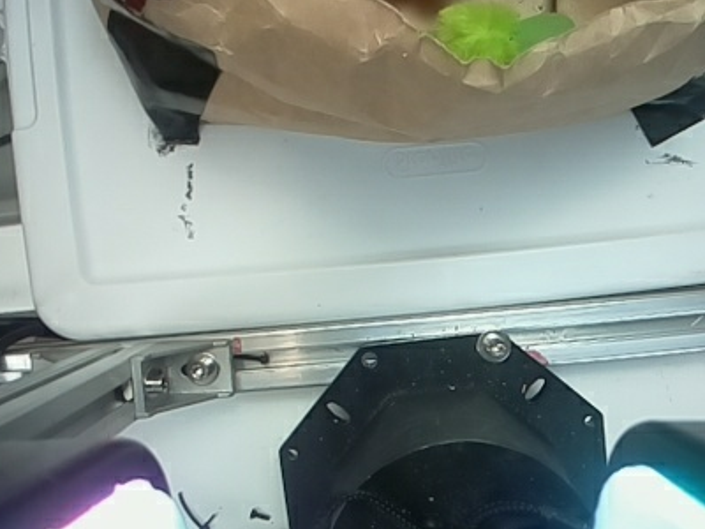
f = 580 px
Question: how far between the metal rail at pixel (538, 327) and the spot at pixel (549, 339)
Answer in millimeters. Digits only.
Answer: 8

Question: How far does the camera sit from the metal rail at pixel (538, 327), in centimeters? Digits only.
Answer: 28.0

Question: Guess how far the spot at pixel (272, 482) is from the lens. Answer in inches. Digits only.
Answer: 11.7

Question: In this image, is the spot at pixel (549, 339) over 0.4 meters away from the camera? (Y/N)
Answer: N

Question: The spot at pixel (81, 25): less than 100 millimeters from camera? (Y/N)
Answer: N

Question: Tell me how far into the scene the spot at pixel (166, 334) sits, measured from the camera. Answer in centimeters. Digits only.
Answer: 28.9

